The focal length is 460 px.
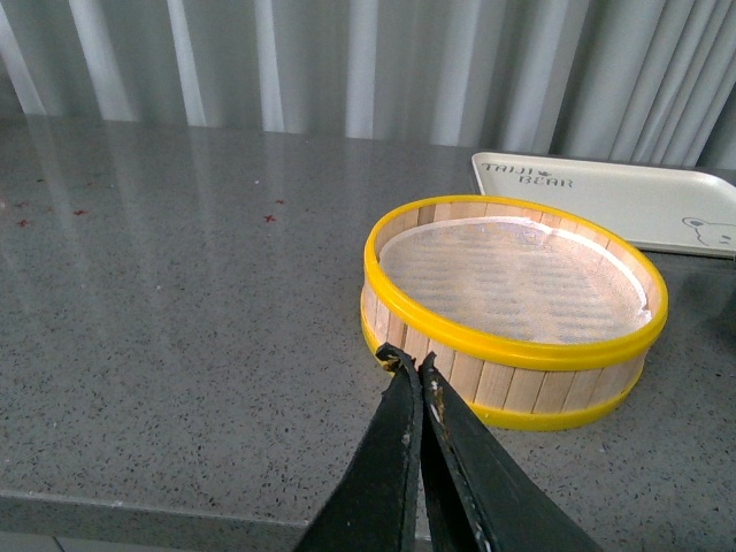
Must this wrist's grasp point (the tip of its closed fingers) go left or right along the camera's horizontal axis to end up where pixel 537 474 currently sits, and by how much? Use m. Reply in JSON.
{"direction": "right", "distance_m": 0.089}

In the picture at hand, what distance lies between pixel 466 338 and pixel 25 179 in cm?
59.8

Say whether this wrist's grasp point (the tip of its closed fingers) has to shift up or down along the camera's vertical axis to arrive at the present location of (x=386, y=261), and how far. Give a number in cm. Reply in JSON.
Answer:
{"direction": "up", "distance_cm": 3.9}

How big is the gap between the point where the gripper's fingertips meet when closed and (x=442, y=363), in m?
0.186

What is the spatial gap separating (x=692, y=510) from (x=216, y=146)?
71.2 centimetres

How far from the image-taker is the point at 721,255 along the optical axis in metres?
0.497

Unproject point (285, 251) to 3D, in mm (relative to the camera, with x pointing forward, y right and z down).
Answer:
(457, -81, -32)

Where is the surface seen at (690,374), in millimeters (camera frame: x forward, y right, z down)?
(342, 243, 68)

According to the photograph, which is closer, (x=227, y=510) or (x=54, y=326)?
(x=227, y=510)

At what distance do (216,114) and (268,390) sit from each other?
63.6 cm

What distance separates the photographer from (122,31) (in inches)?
28.76

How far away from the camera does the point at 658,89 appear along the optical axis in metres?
0.704

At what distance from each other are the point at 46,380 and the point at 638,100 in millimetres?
838

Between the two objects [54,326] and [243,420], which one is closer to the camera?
[243,420]

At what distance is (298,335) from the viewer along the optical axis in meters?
0.352

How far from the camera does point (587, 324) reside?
0.335 m

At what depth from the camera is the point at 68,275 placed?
1.321 feet

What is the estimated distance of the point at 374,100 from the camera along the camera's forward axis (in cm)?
74.0

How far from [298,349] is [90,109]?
0.753 m

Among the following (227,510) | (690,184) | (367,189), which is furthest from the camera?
(690,184)

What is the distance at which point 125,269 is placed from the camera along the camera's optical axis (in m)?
0.414

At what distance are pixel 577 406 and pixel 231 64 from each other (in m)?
0.734

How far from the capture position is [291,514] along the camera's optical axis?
0.235 meters

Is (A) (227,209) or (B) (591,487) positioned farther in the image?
(A) (227,209)

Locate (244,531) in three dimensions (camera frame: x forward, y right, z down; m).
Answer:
(0.237, -0.064, 0.129)

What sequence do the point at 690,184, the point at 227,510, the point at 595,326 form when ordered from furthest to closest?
1. the point at 690,184
2. the point at 595,326
3. the point at 227,510

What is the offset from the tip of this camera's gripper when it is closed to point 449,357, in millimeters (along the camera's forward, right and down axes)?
(174, 40, 23)
